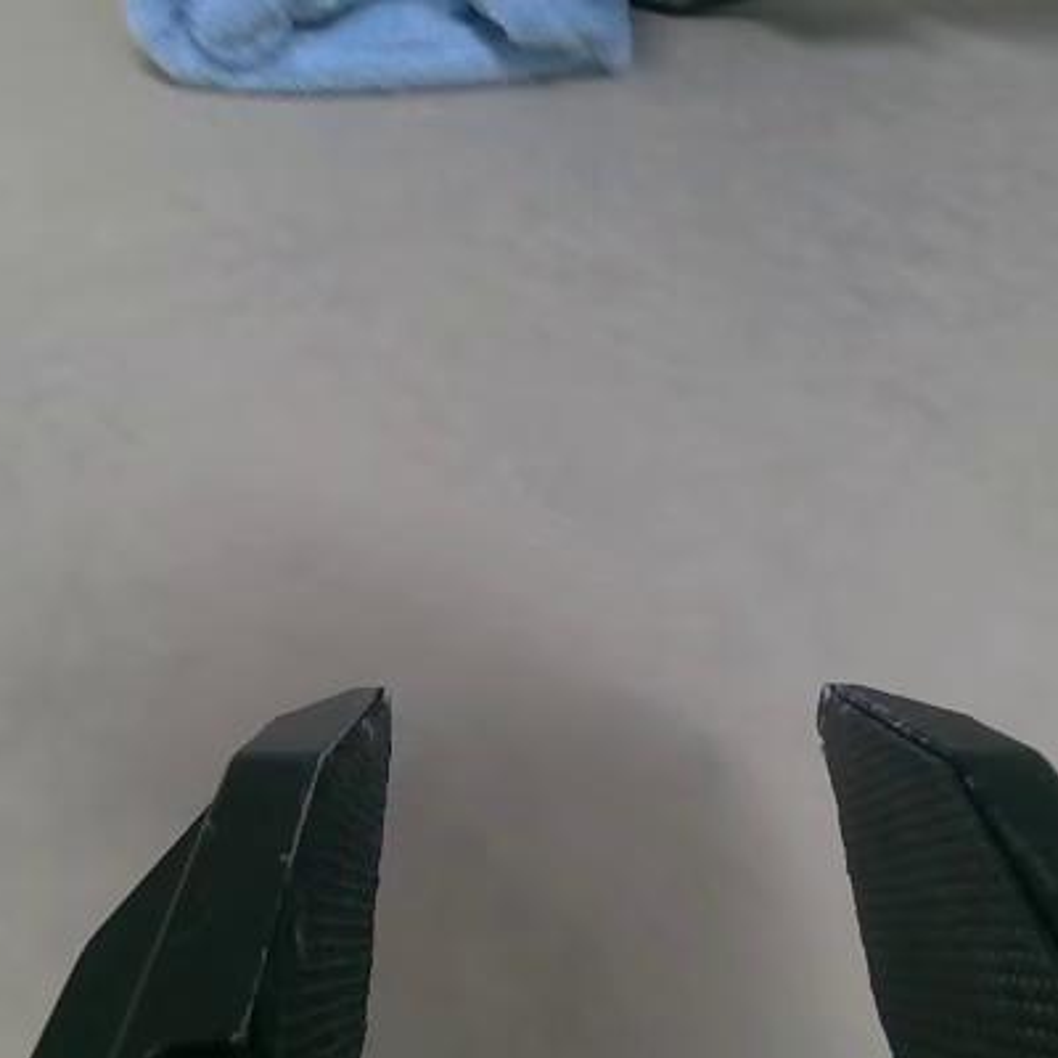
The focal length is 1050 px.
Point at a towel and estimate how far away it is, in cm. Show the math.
Position in the image: (379, 40)
Edge pixels: (141, 46), (630, 46)
Span in the image = 630 - 141 = 489 px
Actual span ≈ 12.0 cm
Depth = focal length · actual span / span in the image = 1050 · 12.0 / 489 = 25.8 cm
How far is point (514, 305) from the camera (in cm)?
21.4
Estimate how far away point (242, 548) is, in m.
0.168
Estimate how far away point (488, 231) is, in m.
0.229
